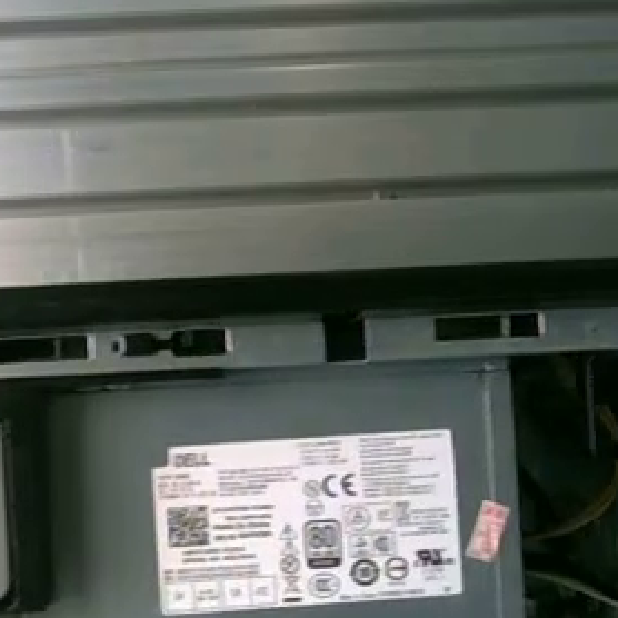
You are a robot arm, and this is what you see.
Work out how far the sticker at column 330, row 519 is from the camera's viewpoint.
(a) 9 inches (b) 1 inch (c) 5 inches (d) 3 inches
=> a
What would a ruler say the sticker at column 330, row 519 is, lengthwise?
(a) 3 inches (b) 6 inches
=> a
